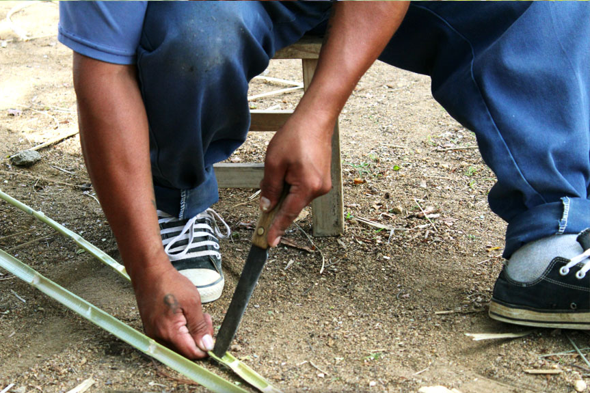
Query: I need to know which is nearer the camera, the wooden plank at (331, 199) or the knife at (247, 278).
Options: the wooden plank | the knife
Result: the knife
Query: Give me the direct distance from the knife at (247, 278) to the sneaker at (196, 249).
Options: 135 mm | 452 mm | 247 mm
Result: 247 mm
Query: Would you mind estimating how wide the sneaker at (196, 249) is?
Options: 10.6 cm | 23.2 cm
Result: 10.6 cm
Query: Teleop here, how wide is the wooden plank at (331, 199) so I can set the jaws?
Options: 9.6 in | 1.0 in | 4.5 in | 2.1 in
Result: 2.1 in
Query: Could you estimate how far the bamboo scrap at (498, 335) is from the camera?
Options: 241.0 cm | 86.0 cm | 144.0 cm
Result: 144.0 cm
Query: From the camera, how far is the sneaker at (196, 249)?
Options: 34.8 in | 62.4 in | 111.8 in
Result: 62.4 in
